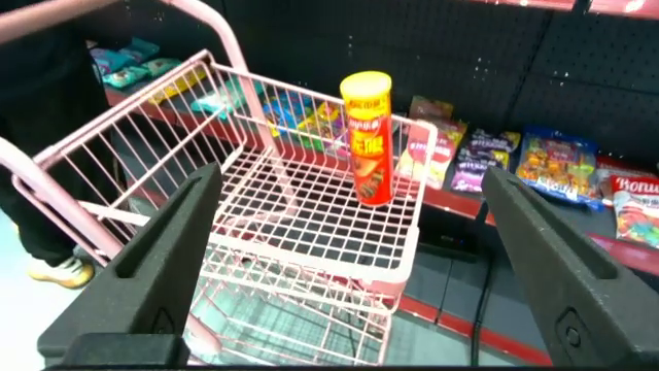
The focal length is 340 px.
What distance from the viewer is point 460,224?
3.607 ft

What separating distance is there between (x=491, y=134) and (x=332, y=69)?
478mm

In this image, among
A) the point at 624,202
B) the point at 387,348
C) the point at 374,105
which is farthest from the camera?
the point at 387,348

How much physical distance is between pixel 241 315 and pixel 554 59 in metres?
1.09

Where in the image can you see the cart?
(308,270)

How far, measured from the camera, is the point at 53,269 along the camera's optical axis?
123.1 cm

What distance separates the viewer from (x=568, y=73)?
74.6 centimetres

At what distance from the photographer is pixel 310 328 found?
1013mm

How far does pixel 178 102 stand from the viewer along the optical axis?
100.4cm

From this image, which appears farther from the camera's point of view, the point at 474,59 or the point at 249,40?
the point at 249,40

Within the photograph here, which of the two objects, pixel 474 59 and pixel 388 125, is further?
pixel 474 59

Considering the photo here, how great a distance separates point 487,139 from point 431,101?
18.3 cm

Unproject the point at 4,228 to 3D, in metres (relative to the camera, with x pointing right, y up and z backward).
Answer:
(-1.395, -0.154, -1.429)

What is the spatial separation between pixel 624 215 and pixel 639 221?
0.02 m

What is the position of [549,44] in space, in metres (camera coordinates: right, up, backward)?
(0.483, 0.323, -0.727)

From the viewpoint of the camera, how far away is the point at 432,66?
2.819 feet

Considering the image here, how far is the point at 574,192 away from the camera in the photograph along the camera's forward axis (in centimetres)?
68.4

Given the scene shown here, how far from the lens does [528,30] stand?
725 mm
